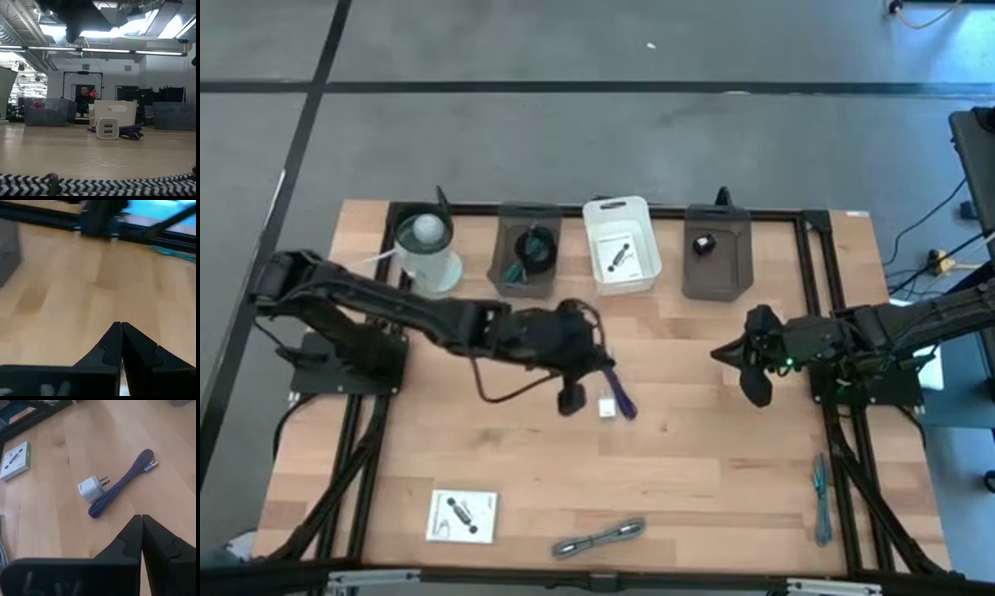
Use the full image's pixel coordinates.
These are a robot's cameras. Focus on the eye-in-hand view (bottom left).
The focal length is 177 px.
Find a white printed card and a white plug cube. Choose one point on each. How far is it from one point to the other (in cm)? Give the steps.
White printed card: pixel (17, 459), depth ≈ 48.5 cm
White plug cube: pixel (90, 488), depth ≈ 30.8 cm
Offset across the image ≈ 25.4 cm
Depth offset = 48.5 − 30.8 = 17.7 cm
Total distance = √(offset across the image² + depth offset²) = √(25.4² + 17.7²) = 31.0 cm
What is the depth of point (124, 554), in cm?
6.1
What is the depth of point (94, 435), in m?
0.45
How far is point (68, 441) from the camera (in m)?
0.48
